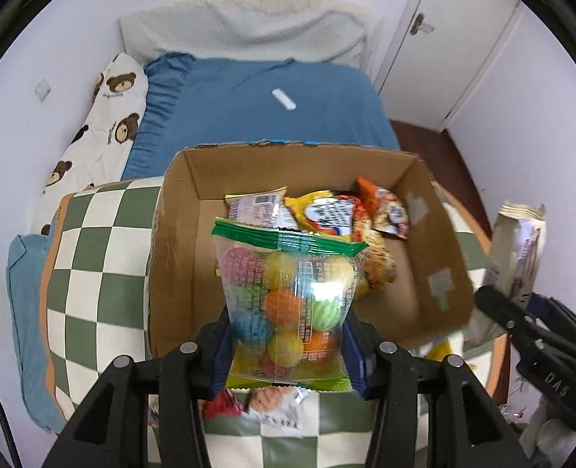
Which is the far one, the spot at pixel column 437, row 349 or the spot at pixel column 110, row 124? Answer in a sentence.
Out of the spot at pixel column 437, row 349 and the spot at pixel column 110, row 124, the one further from the camera is the spot at pixel column 110, row 124.
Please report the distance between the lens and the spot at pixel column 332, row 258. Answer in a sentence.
Judging by eye, the spot at pixel column 332, row 258 is 90 millimeters from the camera.
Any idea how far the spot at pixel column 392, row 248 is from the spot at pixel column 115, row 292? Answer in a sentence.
The direct distance between the spot at pixel column 392, row 248 and the spot at pixel column 115, row 292 works out to 395 millimeters.
